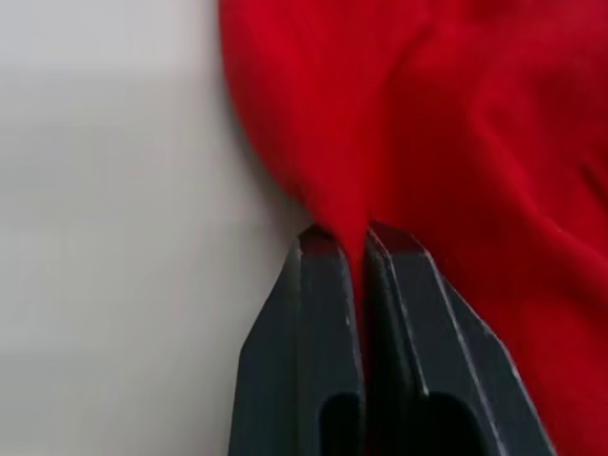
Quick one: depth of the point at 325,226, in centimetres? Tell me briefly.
The camera sees the point at 325,226 at a depth of 8.1 centimetres.
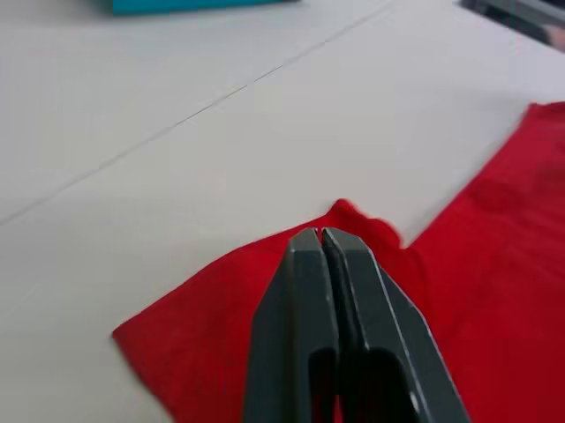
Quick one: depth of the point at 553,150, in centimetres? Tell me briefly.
The camera sees the point at 553,150 at a depth of 24.4 centimetres.
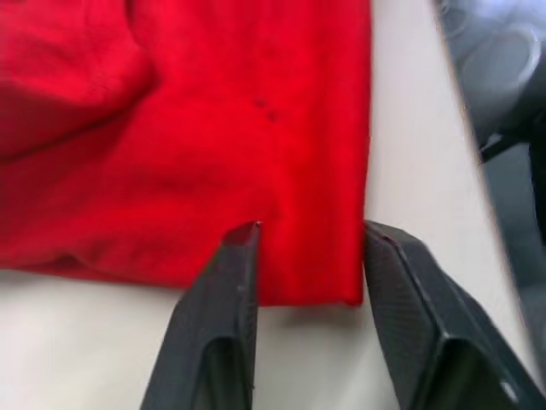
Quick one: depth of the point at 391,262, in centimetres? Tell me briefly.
The camera sees the point at 391,262 at a depth of 7.3 centimetres.
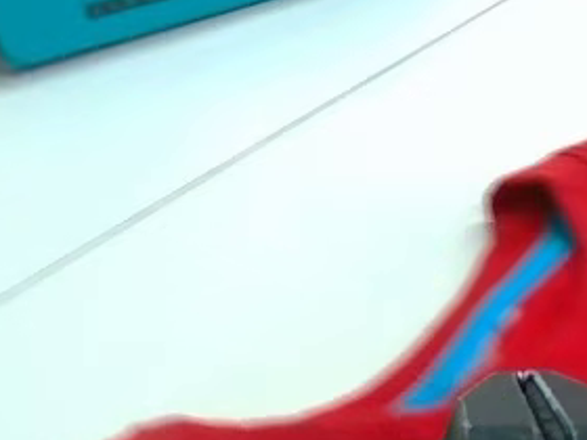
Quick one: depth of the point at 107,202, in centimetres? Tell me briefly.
The camera sees the point at 107,202 at a depth of 25.1 centimetres.
